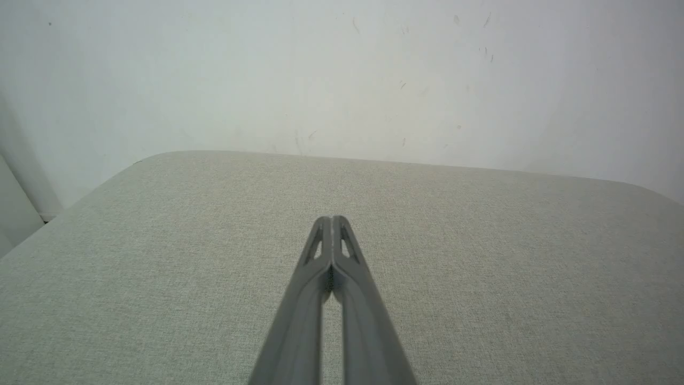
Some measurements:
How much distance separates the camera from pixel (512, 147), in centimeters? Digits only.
67.4
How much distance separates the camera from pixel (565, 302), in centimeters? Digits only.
23.4
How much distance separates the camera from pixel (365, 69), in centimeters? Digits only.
57.5
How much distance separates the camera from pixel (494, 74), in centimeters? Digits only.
57.7
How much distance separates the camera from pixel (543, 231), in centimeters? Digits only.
31.3
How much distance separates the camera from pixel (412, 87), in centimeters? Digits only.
59.6
